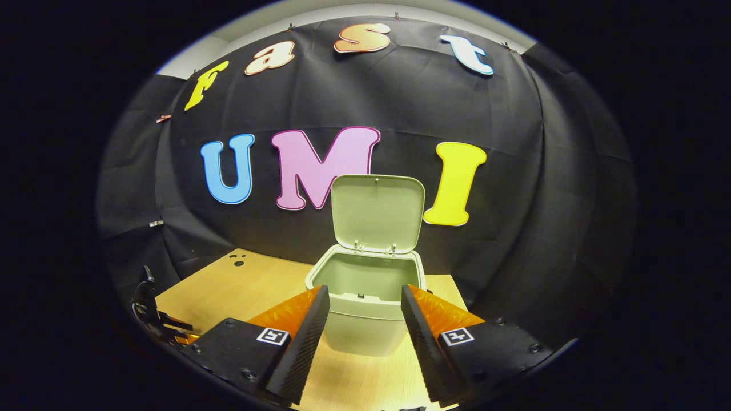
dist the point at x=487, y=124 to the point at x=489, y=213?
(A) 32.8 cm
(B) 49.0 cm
(A) 32.8 cm
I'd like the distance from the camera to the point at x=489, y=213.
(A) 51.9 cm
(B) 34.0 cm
(A) 51.9 cm
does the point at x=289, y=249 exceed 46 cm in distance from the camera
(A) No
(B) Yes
(B) Yes
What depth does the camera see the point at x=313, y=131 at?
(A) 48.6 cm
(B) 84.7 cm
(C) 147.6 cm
(A) 48.6 cm
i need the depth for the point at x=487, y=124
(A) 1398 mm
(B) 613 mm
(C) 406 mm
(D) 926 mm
(C) 406 mm
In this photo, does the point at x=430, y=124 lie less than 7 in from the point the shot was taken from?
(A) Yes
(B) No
(B) No
